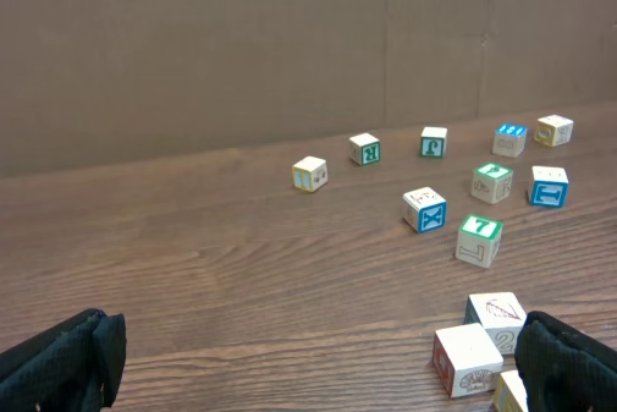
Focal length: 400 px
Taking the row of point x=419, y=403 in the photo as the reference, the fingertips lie above it.
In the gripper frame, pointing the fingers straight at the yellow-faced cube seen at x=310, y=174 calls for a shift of 0.6 cm to the right and 11.2 cm down.
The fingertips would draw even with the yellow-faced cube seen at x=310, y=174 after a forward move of 35.5 cm.
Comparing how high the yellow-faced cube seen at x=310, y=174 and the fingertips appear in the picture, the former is higher.
